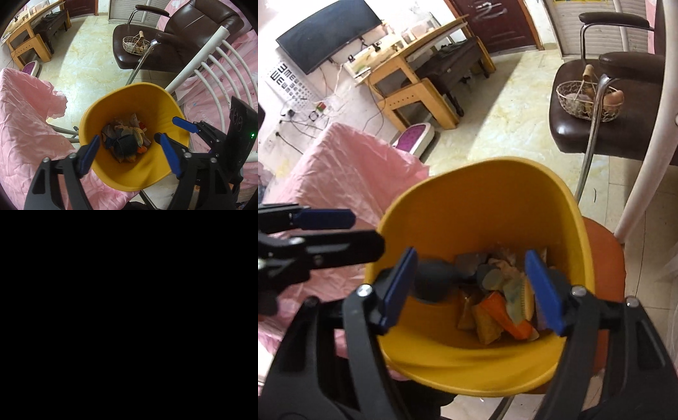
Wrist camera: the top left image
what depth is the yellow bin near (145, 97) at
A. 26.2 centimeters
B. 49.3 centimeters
A.

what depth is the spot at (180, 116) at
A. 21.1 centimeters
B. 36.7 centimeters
A.

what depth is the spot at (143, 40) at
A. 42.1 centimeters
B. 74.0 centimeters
A.

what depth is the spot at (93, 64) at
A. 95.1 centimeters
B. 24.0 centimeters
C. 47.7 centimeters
A.

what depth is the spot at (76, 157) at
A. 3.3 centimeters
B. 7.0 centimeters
B.

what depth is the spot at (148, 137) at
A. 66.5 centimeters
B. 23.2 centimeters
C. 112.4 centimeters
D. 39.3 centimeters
D.

